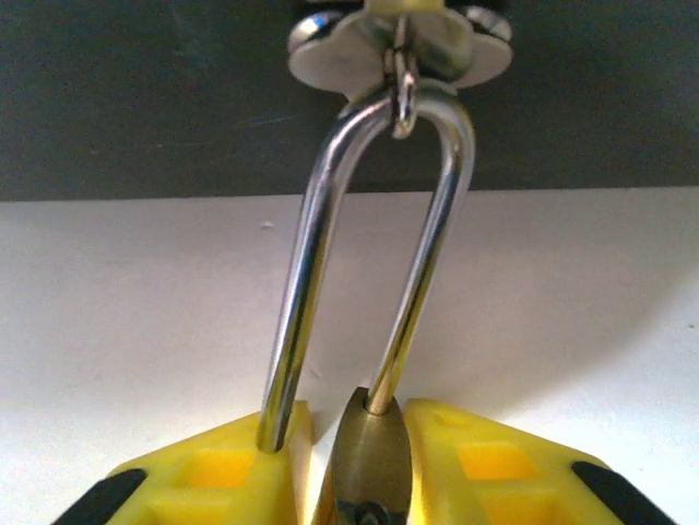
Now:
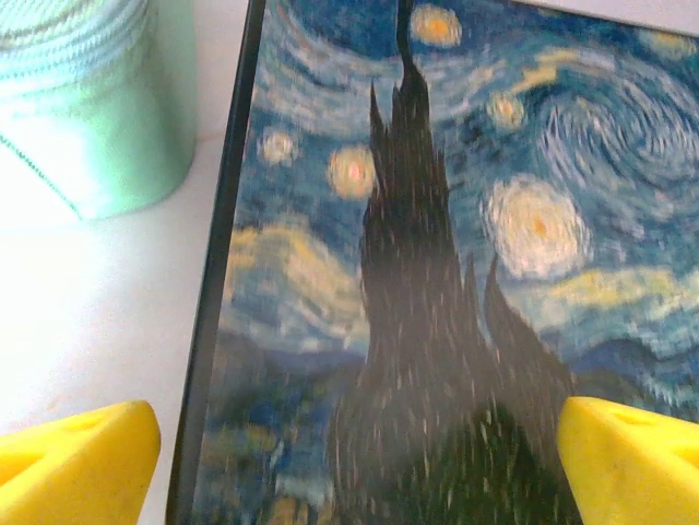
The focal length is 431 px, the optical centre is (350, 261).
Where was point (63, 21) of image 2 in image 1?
out of view
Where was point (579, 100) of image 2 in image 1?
out of view
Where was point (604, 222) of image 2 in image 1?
out of view
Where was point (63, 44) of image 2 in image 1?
out of view
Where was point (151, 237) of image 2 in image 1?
out of view
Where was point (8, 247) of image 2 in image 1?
out of view
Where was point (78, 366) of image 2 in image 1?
out of view
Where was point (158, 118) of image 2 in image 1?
out of view
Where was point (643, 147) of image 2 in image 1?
out of view
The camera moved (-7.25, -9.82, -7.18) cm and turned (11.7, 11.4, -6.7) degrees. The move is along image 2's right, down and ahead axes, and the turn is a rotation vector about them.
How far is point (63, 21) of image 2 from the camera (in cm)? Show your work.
Match in image 1: out of view, so can't triangulate
Estimated depth ≈ 11.4 cm
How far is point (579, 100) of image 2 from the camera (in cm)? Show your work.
Match in image 1: out of view, so can't triangulate
Estimated depth ≈ 14.0 cm
